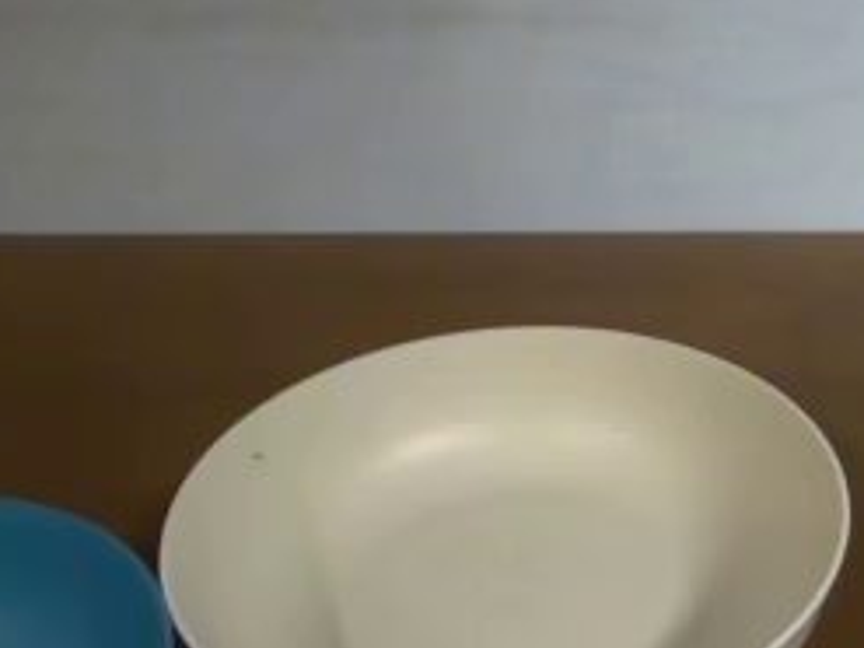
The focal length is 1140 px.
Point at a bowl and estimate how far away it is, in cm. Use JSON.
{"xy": [512, 527], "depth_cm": 40.0}
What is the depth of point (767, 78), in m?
0.581
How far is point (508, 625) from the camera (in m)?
0.359
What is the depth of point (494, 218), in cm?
63.7
